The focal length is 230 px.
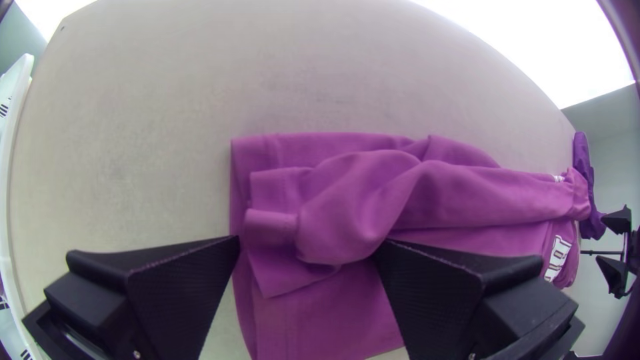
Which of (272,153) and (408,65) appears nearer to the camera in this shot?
(272,153)

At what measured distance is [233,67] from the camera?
0.389ft

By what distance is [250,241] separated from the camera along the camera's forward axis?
0.094 metres

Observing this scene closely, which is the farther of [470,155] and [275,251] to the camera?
[470,155]

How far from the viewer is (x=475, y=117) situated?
0.154 meters

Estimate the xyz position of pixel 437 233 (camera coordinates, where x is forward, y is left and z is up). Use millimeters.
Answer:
(111, -75, -27)

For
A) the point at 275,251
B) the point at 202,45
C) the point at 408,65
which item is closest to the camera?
the point at 275,251

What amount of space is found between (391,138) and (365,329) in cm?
10.3

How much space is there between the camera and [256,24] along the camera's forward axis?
0.403 feet

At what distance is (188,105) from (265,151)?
0.056 metres

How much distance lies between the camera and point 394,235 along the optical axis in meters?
0.106

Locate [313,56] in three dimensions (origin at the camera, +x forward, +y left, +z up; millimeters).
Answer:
(128, -6, 80)

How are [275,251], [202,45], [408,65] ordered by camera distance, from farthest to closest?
[408,65], [202,45], [275,251]

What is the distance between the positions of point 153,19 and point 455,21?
0.292 metres

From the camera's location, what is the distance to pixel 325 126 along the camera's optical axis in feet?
0.414

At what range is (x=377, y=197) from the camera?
93mm

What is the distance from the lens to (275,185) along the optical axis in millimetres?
96

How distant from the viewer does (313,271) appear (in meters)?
0.096

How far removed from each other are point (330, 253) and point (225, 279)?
46 mm

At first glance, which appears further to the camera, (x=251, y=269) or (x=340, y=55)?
(x=340, y=55)

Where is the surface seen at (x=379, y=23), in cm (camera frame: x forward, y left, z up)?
(14.1, -5.9, 12.7)

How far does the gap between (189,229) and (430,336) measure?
118 mm

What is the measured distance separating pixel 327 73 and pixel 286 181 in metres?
0.077
